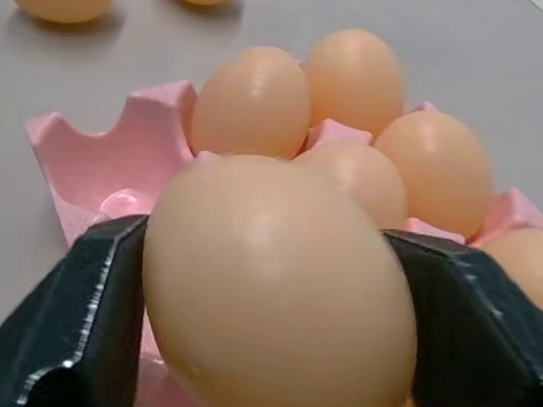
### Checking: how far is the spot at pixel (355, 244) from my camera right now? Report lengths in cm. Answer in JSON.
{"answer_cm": 8.2}

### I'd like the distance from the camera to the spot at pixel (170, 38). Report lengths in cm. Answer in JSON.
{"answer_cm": 23.4}

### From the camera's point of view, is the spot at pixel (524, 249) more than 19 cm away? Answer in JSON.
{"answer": false}

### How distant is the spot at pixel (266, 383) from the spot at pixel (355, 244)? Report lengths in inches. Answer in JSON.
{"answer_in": 1.0}

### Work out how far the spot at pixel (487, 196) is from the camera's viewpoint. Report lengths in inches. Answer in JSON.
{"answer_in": 6.6}

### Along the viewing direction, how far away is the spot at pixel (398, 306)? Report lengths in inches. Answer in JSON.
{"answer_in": 3.2}

